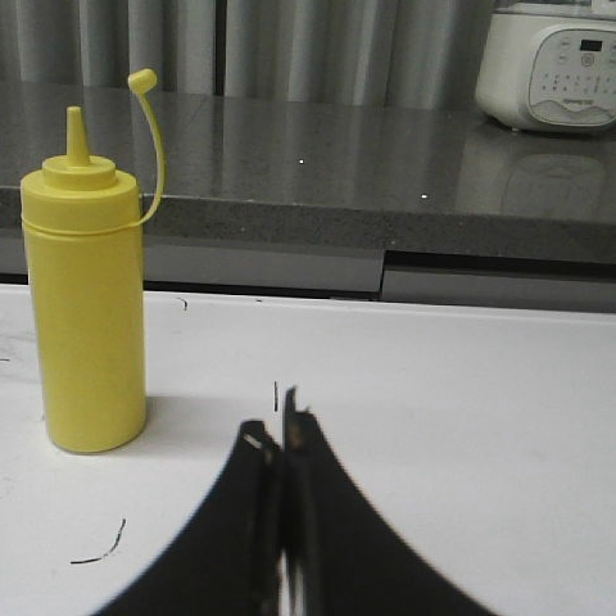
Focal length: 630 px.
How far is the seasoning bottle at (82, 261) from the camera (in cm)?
33.1
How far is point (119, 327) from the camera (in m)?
0.358
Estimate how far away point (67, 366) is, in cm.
35.9
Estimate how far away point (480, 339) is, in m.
0.552
